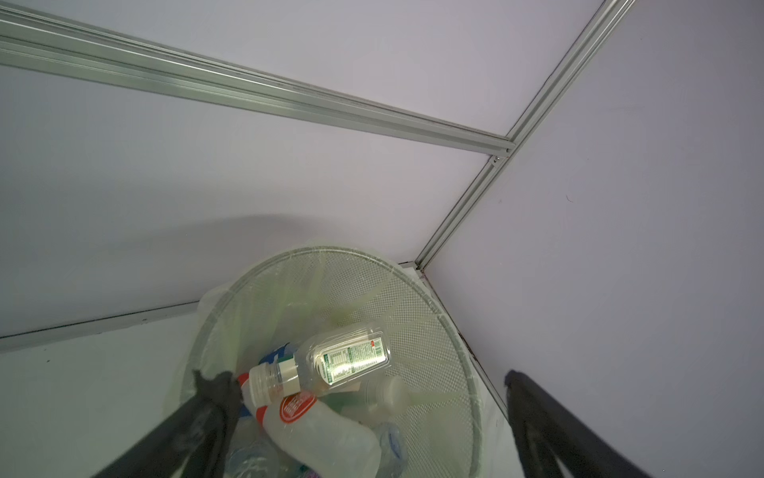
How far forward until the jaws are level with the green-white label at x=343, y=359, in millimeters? 154 mm.
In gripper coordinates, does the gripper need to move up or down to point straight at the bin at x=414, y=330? Down.
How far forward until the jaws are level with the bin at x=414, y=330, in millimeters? 191 mm.
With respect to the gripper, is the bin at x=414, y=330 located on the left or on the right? Right.
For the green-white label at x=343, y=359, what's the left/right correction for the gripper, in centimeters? 3.8 cm left.
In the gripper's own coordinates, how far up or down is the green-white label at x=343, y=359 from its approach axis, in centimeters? 17.2 cm down.
